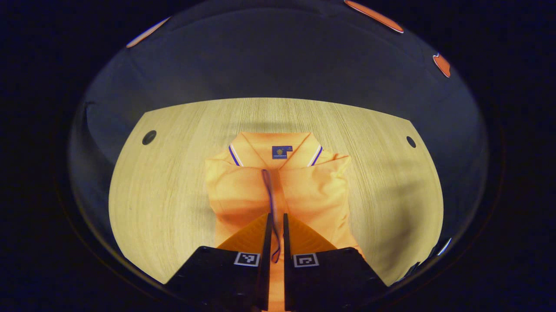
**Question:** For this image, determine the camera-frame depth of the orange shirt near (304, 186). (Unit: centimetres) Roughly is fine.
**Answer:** 22 cm

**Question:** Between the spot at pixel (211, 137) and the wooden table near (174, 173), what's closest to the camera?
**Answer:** the wooden table near (174, 173)

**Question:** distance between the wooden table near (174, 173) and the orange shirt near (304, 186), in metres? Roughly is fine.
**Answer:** 0.26 m

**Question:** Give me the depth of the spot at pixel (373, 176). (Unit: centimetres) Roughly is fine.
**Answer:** 24 cm

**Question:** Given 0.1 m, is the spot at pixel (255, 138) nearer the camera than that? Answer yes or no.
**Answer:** no

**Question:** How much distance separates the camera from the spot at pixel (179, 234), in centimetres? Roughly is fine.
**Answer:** 17 cm

